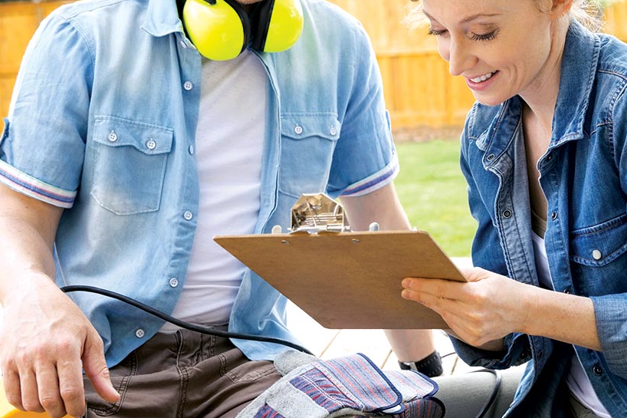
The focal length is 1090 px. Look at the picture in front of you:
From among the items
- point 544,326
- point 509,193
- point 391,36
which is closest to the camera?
point 544,326

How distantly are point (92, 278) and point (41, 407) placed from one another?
1.13 feet

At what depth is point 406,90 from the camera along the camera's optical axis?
37.6 feet

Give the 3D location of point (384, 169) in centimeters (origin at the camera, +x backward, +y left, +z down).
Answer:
(-229, -15, -8)

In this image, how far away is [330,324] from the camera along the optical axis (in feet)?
6.10

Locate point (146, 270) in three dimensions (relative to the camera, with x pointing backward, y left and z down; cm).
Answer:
(-197, 30, 11)

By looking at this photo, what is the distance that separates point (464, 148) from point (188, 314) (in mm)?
596

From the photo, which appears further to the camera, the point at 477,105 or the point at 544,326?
the point at 477,105

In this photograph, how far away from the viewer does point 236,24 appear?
1.95m

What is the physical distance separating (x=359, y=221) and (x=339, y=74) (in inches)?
12.7

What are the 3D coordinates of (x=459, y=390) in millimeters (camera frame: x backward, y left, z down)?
(-2174, -294, 364)

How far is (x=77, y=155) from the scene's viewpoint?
6.44ft

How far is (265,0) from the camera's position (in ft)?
6.62

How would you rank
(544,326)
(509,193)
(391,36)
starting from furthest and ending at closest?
(391,36) > (509,193) > (544,326)

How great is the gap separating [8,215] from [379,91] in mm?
823

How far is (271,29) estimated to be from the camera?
2.02m

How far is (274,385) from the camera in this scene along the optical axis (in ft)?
6.24

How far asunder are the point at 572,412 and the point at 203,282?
0.71 m

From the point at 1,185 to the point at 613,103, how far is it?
1053mm

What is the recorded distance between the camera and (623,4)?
11.5m

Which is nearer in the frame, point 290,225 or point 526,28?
point 526,28

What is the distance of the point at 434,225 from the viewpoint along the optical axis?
6337 millimetres
